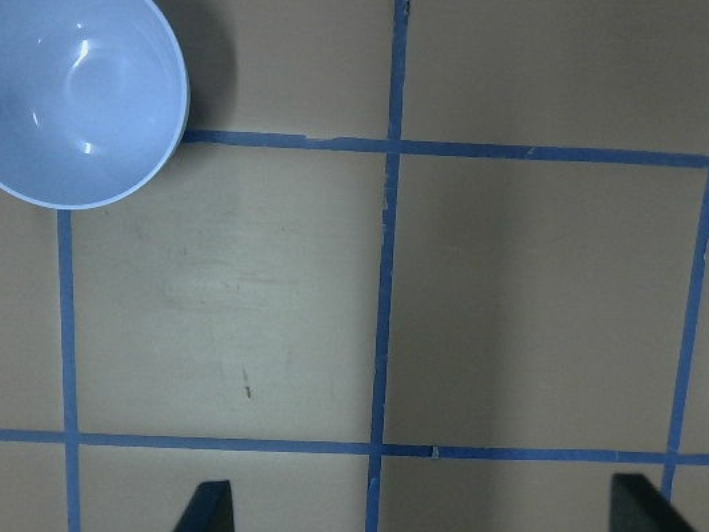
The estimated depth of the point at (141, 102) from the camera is 17.2 inches.
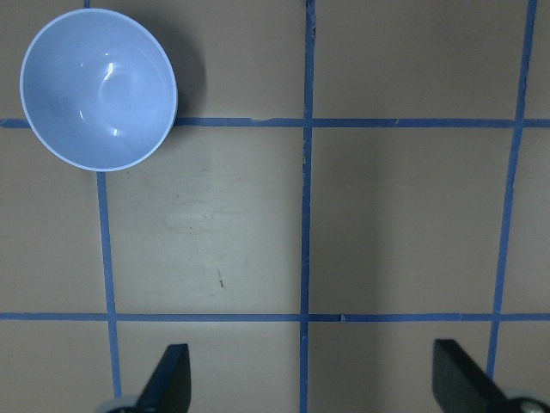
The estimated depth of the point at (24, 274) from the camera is 19.2 inches.
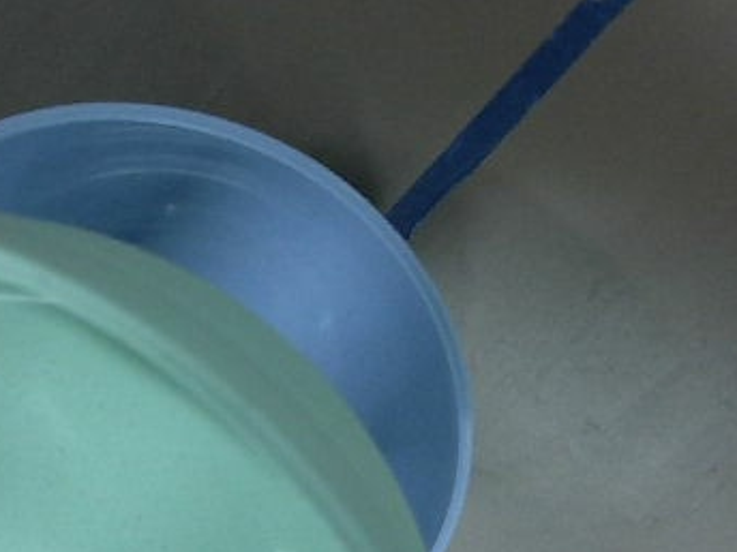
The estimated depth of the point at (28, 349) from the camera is 6.4 inches.
